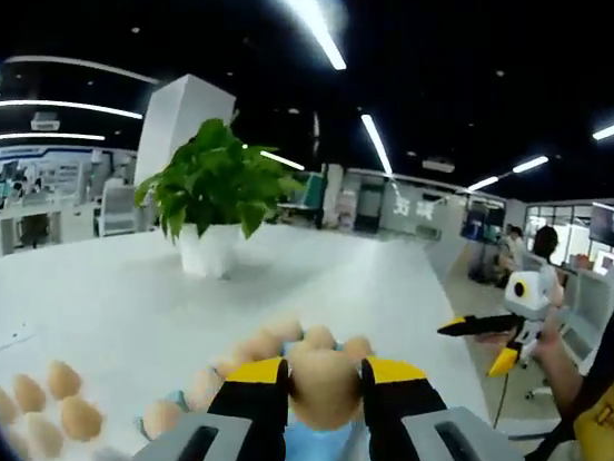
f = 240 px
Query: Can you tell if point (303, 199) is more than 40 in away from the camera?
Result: Yep
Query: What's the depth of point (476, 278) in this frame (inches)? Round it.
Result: 141 in
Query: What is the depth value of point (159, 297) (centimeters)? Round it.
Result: 37 cm
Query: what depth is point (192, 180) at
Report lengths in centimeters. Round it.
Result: 37 cm
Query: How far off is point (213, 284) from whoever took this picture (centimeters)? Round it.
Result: 48 cm
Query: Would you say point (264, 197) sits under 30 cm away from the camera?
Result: Nope
